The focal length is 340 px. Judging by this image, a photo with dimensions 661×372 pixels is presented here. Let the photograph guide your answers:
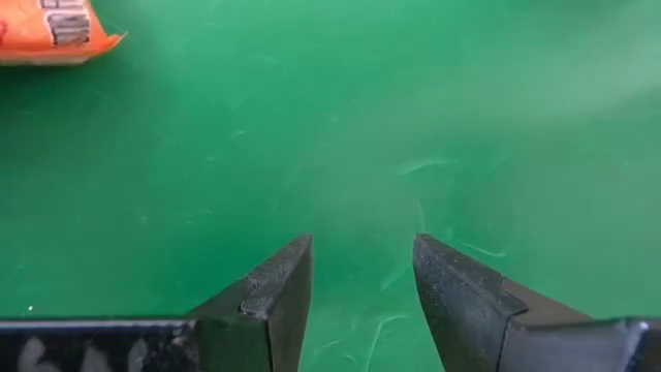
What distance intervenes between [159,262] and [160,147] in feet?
0.182

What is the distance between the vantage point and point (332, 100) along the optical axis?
0.594ft

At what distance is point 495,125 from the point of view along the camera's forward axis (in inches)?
7.97

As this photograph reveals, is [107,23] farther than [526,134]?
No

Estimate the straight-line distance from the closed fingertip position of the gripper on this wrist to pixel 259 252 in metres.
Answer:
0.075

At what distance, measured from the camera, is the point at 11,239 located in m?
0.145

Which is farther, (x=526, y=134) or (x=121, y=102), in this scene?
(x=526, y=134)

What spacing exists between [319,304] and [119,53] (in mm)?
158

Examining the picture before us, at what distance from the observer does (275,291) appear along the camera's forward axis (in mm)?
67

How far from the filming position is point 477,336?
67 millimetres

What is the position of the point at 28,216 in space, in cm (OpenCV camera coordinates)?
(-13.6, 1.2, 14.7)

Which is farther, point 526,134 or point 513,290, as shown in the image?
point 526,134

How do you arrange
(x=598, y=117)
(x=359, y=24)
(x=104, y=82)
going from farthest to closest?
1. (x=598, y=117)
2. (x=359, y=24)
3. (x=104, y=82)

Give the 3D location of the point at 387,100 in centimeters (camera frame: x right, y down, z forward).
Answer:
(3.1, -5.0, 18.8)

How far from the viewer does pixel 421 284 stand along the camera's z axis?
0.318ft

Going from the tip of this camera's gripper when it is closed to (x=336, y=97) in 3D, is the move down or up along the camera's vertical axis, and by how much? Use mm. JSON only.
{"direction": "up", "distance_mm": 69}

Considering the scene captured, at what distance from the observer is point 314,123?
17.8cm

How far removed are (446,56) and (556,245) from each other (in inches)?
5.29

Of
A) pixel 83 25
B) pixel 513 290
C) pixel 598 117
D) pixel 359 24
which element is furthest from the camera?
pixel 598 117

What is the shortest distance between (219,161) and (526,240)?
7.18 inches

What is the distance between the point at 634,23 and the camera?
235 millimetres

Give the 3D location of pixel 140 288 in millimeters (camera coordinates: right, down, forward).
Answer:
(-90, 46, 154)

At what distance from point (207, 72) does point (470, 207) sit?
16.2 cm

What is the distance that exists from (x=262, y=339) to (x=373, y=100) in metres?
0.154

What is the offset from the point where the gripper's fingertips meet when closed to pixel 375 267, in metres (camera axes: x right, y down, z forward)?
(0.012, 0.023, 0.070)

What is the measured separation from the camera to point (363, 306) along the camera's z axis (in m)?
0.176

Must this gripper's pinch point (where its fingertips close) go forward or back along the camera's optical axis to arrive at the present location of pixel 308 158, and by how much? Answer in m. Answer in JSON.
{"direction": "forward", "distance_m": 0.067}
